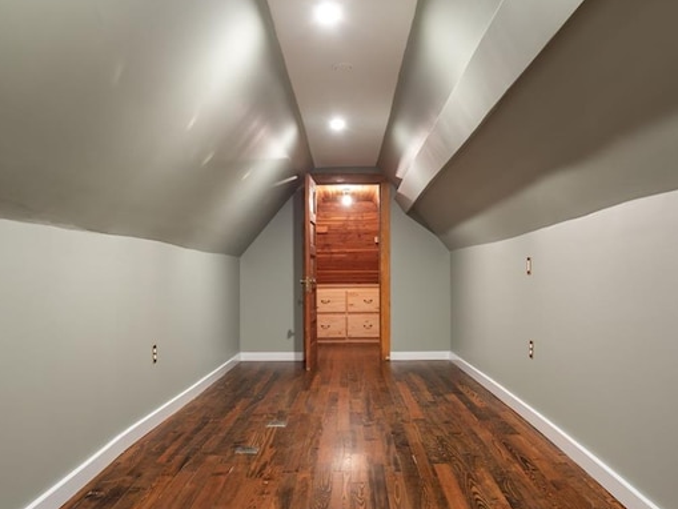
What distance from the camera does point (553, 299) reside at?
3.02 m

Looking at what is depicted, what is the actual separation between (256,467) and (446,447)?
1.02 metres

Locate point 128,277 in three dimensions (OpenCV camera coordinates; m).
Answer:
(-1.15, 0.13, 2.97)

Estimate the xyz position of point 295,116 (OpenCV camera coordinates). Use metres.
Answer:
(-0.32, -1.01, 3.99)

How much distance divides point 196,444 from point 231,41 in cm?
209

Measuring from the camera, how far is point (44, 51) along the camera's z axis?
1450 millimetres

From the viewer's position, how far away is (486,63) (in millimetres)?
2039

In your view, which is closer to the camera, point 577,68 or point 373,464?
point 577,68

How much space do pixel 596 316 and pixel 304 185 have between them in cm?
363

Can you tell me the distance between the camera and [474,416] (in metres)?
3.55

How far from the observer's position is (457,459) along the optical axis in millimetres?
2725

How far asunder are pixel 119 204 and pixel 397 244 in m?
3.88

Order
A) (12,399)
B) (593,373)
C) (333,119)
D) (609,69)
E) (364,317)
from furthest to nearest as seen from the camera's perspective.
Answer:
(364,317), (333,119), (593,373), (12,399), (609,69)

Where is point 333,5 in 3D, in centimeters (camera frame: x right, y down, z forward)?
(-2, -111, 243)

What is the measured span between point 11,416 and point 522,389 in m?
2.88

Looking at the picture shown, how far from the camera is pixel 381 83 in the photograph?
134 inches

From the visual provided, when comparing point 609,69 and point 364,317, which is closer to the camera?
point 609,69

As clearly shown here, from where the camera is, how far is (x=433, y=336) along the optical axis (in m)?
6.00

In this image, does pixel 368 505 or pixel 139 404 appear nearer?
pixel 368 505

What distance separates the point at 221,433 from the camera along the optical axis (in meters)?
3.20

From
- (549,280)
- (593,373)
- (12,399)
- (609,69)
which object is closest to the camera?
(609,69)

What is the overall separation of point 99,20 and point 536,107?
5.07ft

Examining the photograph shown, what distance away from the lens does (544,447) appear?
9.47 feet
